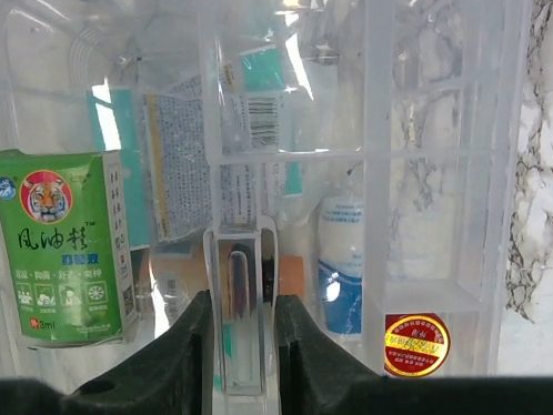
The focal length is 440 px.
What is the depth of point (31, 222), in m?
0.124
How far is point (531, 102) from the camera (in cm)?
25.3
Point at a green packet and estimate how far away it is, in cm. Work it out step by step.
Pixel: (60, 201)
Opposite edges: (7, 251), (126, 238)
Size in pixels = sqrt((126 - 7)^2 + (251 - 238)^2) = 120 px
Real size ≈ 3.4 cm
Depth = focal length * real size / size in pixels = 440 * 3.4 / 120 = 12.5 cm
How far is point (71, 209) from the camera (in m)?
0.124
